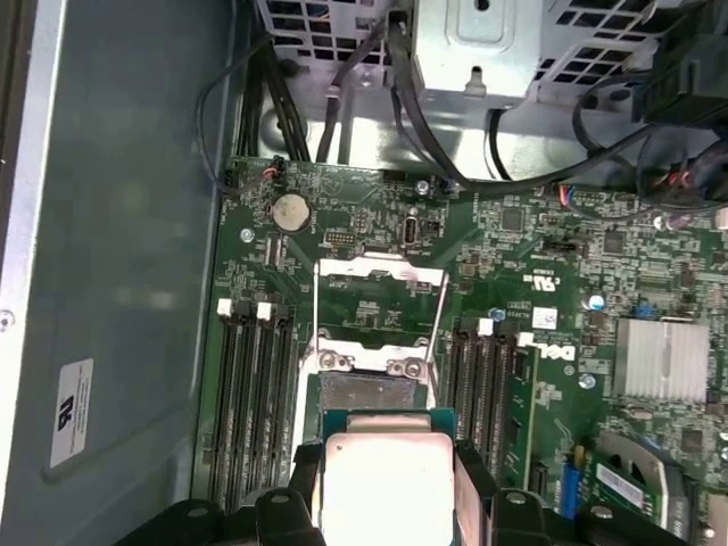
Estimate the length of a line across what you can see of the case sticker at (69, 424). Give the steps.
True span ≈ 3.0 cm
Opposite edges: (66, 460), (76, 362)
Apparent span = √((76 - 66)² + (460 - 362)²) = 99 px
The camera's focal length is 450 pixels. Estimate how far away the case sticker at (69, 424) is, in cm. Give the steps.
Distance from the camera = focal length · true span / apparent span = 450 · 3.0 / 99 = 13.6 cm
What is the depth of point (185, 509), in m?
0.105
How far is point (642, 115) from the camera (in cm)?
20.6
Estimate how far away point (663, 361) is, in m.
0.239
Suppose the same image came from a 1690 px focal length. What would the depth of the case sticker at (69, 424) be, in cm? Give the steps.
Distance from the camera = focal length · true span / apparent span = 1690 · 3.0 / 99 = 51.2 cm
